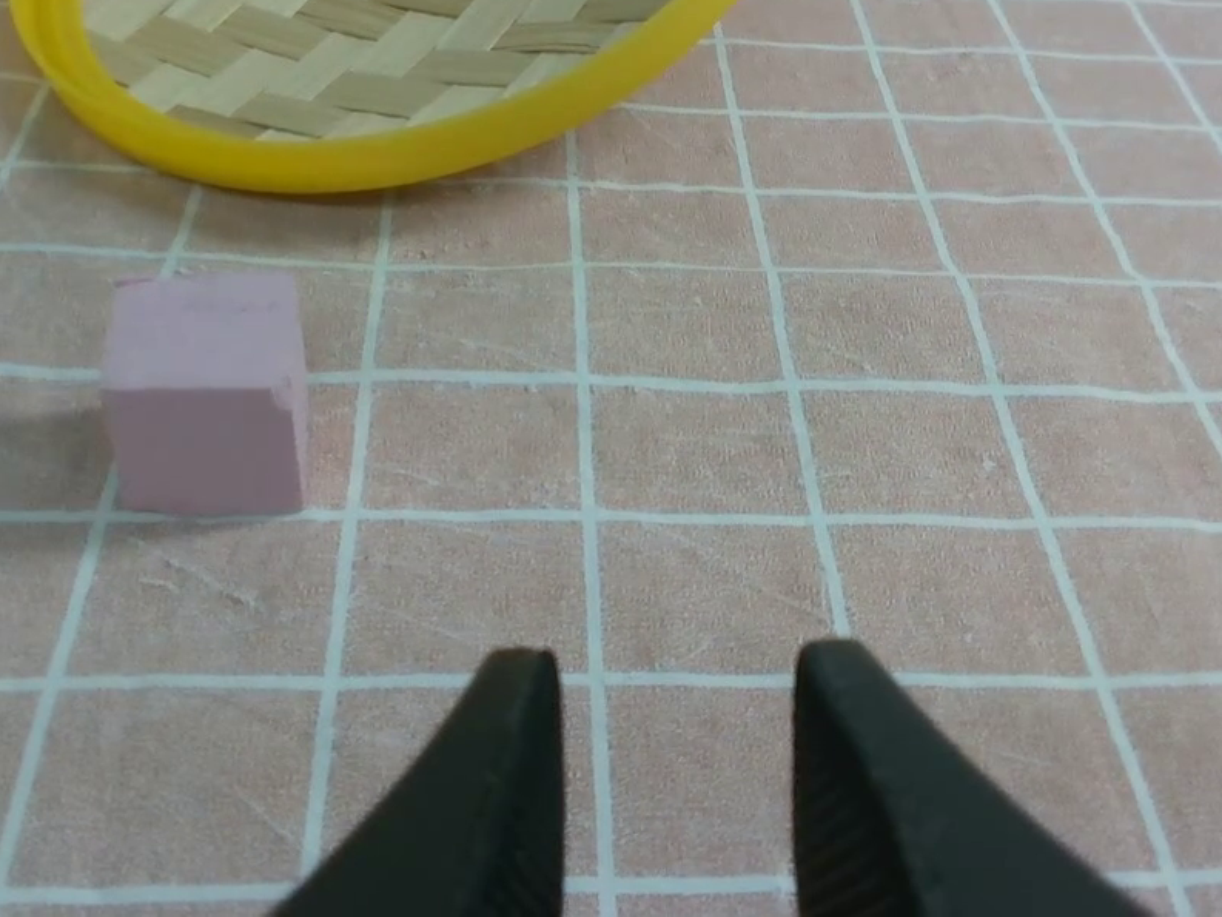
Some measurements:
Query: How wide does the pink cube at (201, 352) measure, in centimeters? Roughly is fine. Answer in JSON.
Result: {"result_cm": 4}
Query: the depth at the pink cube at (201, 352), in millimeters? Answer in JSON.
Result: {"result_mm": 259}
